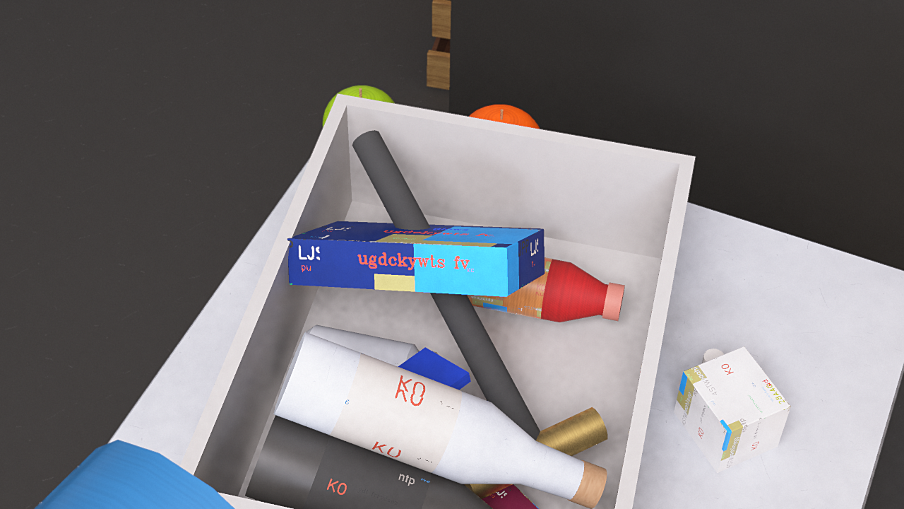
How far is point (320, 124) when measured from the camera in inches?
105.82

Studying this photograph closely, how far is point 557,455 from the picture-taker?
1007 millimetres

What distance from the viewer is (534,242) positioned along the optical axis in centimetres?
109.7

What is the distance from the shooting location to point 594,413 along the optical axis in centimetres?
107.2

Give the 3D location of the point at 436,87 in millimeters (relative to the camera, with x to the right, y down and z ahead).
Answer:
(-30, -316, 2746)

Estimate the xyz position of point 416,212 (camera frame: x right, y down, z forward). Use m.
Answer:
(-0.028, -0.033, 1.137)

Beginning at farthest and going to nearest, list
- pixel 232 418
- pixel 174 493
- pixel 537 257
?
1. pixel 537 257
2. pixel 232 418
3. pixel 174 493

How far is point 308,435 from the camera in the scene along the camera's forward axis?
990 millimetres

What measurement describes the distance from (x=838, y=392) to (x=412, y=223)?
0.370 meters

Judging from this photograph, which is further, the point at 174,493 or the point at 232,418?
the point at 232,418

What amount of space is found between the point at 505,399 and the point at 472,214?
0.792ft

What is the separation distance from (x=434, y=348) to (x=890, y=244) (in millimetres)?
646

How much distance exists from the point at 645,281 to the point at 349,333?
27.1cm

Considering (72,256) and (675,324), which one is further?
(72,256)

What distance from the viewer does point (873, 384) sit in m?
1.173

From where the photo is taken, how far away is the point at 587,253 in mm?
1256

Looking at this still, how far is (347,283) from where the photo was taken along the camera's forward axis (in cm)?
109.2
